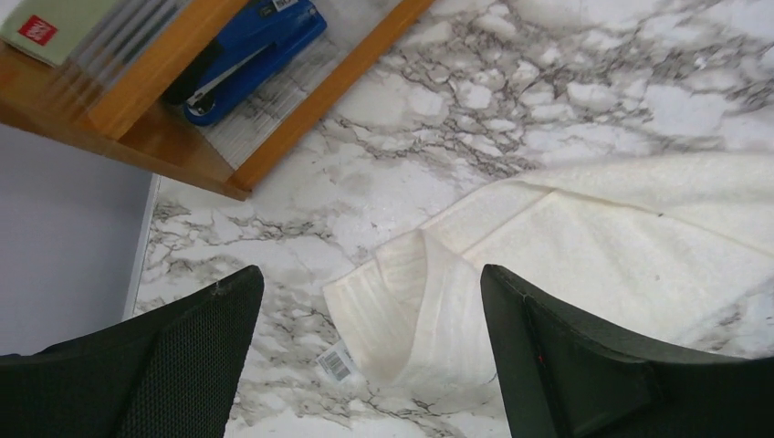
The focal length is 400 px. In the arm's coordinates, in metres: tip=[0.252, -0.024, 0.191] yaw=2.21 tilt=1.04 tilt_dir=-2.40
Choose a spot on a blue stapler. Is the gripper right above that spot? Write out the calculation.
Blue stapler: at (275, 26)
Spot straight below the gripper: (418, 279)
Offset right in the image ≈ -0.111 m
Offset up in the image ≈ 0.209 m
Image right, in the arm's axes = (cos(yaw), sin(yaw)) = (cos(2.21), sin(2.21)) = (-0.597, 0.803)
Image up, in the arm's axes = (-sin(yaw), cos(yaw)) = (-0.803, -0.597)
Move = offset right · image right + offset up · image up = -0.111 · (-0.597, 0.803) + 0.209 · (-0.803, -0.597) = (-0.102, -0.214) m
New position = tip + move = (0.252, -0.024) + (-0.102, -0.214) = (0.150, -0.238) m
Length of the move = √((-0.102)² + (-0.214)²) = 0.237 m
Lined up (within 0.02 m)? 0.237 ≥ 0.02, so no
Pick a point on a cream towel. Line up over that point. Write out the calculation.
Cream towel: at (638, 236)
Spot straight below the gripper: (418, 279)
Offset right in the image ≈ 0.167 m
Offset up in the image ≈ 0.030 m
Image right, in the arm's axes = (cos(yaw), sin(yaw)) = (cos(2.21), sin(2.21)) = (-0.597, 0.803)
Image up, in the arm's axes = (-sin(yaw), cos(yaw)) = (-0.803, -0.597)
Move = offset right · image right + offset up · image up = 0.167 · (-0.597, 0.803) + 0.030 · (-0.803, -0.597) = (-0.124, 0.116) m
New position = tip + move = (0.252, -0.024) + (-0.124, 0.116) = (0.128, 0.092) m
Length of the move = √((-0.124)² + 0.116²) = 0.170 m
Lined up already (within 0.02 m)? 0.170 ≥ 0.02, so no
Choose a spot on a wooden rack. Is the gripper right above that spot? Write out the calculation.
Wooden rack: at (121, 127)
Spot straight below the gripper: (418, 279)
Offset right in the image ≈ -0.142 m
Offset up in the image ≈ 0.079 m
Image right, in the arm's axes = (cos(yaw), sin(yaw)) = (cos(2.21), sin(2.21)) = (-0.597, 0.803)
Image up, in the arm's axes = (-sin(yaw), cos(yaw)) = (-0.803, -0.597)
Move = offset right · image right + offset up · image up = -0.142 · (-0.597, 0.803) + 0.079 · (-0.803, -0.597) = (0.021, -0.161) m
New position = tip + move = (0.252, -0.024) + (0.021, -0.161) = (0.273, -0.185) m
Length of the move = √(0.021² + (-0.161)²) = 0.162 m
Lined up (within 0.02 m)? 0.162 ≥ 0.02, so no
